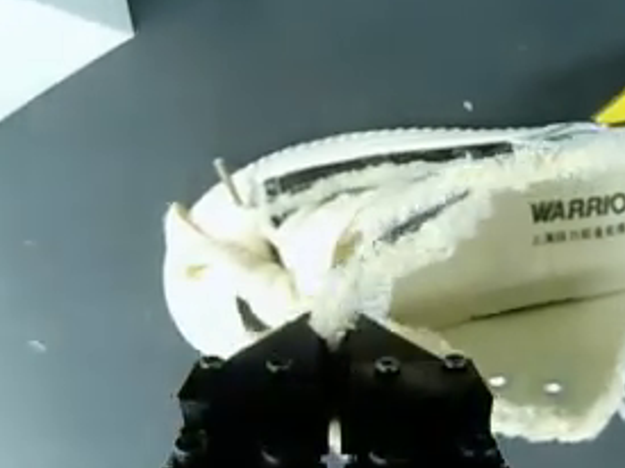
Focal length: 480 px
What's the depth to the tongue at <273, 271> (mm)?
153 millimeters
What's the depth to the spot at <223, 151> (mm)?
238 millimeters
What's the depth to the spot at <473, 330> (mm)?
189 millimeters
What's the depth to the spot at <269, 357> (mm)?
94 millimeters
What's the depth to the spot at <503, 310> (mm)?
193 millimeters
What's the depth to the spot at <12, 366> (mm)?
315 millimeters
